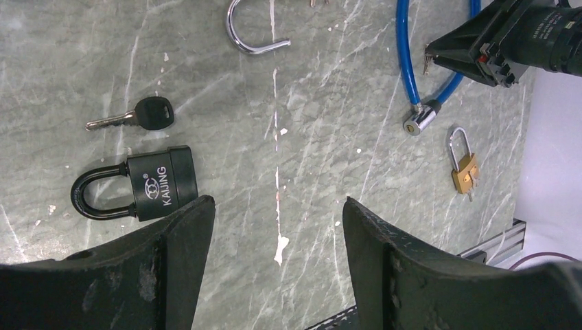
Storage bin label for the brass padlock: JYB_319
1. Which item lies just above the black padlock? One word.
Key
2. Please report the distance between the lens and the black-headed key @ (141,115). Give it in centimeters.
23.5 cm.
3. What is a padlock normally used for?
Securing things shut
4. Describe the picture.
A robot's wrist camera looks down at a grey marbled surface with locks, a key and a blue cable lock, while another black gripper reaches in at the upper right.
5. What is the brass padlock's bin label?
JYB_319
